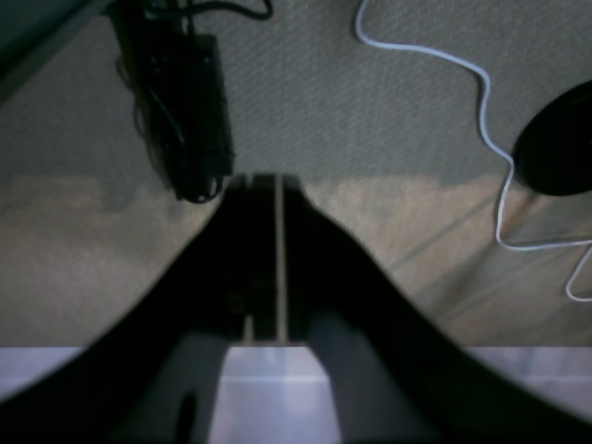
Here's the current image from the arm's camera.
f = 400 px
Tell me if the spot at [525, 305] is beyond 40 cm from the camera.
Yes.

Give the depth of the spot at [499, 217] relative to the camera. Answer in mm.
Around 764 mm.

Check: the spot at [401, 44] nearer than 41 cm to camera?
No.

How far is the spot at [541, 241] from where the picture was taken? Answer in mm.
Around 813 mm.

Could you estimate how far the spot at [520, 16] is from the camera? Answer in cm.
Around 53.4 cm.

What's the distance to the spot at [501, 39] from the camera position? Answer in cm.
Around 55.1 cm.

